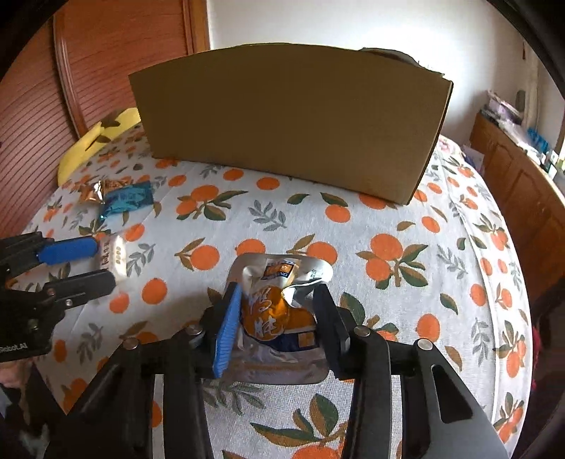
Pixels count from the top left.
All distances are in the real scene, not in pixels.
Question: How long would a straight line from the spot at pixel (116,334) to the spot at pixel (420,124) be? Tell me briefly.
Answer: Close to 10.1 inches.

Question: How far does the spot at pixel (420,124) lie from the point of view of this shot? Tell me briefly.
Answer: Close to 4.6 inches.

Question: What's the range from the camera to the spot at pixel (181,336)? Tell me briefly.
Answer: Close to 2.8 inches.

